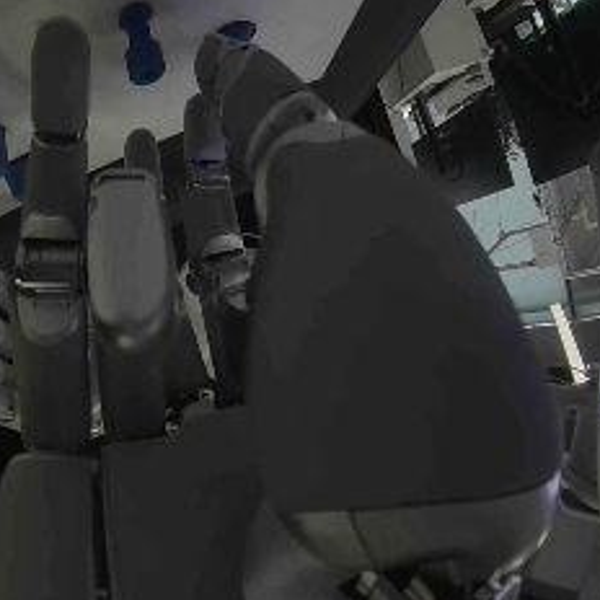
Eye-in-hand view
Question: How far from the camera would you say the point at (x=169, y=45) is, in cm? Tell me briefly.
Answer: The point at (x=169, y=45) sits about 11.9 cm away.

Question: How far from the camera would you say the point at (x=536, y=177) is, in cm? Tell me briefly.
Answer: The point at (x=536, y=177) sits about 98.7 cm away.

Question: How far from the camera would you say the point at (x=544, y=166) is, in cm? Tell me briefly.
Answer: The point at (x=544, y=166) sits about 95.4 cm away.

